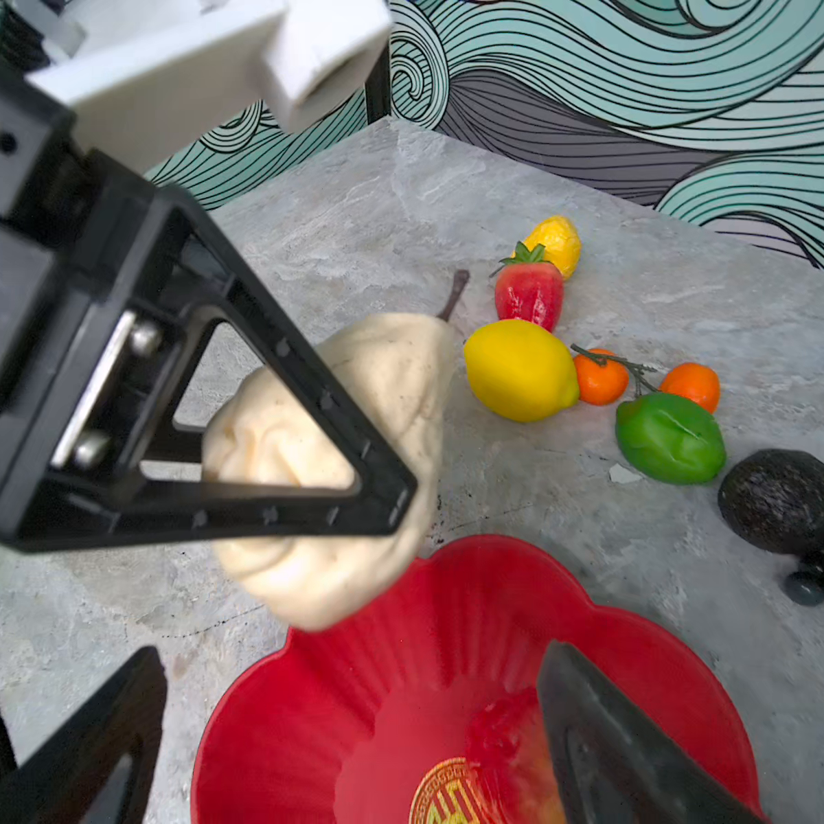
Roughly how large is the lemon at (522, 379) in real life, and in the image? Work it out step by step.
True size: about 7.4 cm
Opposite edges: (507, 319), (533, 420)
Size in pixels = sqrt((533 - 507)^2 + (420 - 319)^2) = 104 px
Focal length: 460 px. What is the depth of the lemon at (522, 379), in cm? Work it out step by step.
Depth = focal length * true size / size in pixels = 460 * 7.4 / 104 = 32.7 cm
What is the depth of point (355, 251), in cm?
52.8
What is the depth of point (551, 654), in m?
0.090
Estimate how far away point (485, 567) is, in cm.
26.1
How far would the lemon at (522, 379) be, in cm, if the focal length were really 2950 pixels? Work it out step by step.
Depth = focal length * true size / size in pixels = 2950 * 7.4 / 104 = 209.9 cm
